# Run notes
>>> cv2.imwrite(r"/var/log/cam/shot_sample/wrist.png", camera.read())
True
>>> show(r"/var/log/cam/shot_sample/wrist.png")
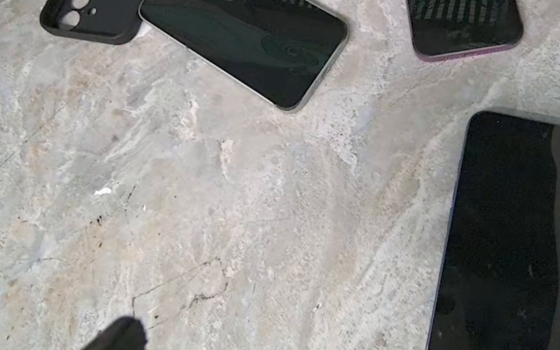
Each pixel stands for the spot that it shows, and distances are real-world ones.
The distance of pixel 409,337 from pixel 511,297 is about 2 in.
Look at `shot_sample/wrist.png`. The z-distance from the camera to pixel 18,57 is 15 in.
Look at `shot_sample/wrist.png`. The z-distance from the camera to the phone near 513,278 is 9 in.
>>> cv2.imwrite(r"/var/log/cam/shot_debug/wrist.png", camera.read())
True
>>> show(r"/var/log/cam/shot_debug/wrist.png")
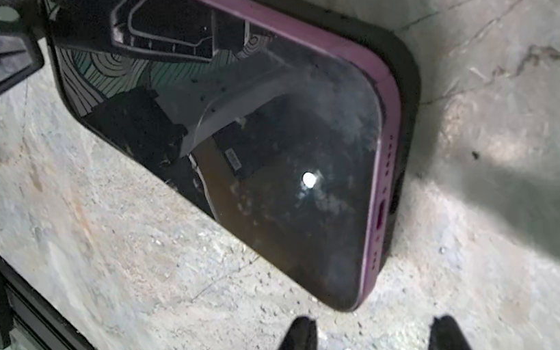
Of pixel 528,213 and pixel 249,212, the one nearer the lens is pixel 528,213.
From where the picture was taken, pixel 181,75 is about 5 in away.
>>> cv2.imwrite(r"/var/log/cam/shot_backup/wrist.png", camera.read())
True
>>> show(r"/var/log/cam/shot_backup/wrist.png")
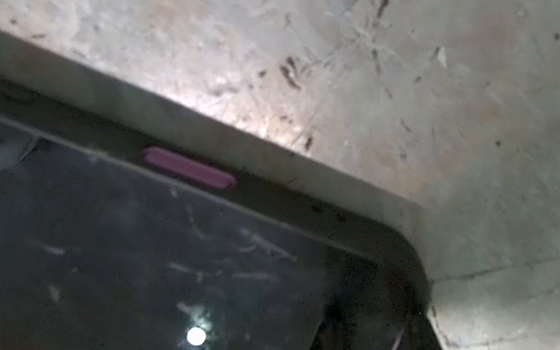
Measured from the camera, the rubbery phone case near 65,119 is 4 in away.
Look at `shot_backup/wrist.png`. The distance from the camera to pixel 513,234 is 4 in.
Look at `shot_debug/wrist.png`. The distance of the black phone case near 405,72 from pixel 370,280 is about 2 in.
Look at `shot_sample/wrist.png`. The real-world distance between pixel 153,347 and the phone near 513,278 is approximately 8 in.
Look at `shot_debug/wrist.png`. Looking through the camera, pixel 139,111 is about 7 in away.
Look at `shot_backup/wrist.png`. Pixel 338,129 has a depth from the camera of 4 in.
